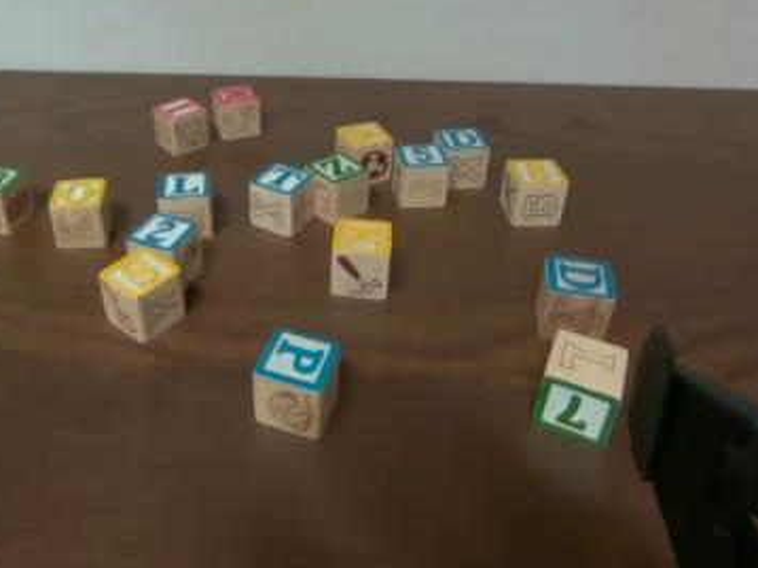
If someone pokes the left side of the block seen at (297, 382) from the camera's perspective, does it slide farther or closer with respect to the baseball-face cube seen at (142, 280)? farther
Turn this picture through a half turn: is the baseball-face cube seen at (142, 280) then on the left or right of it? right
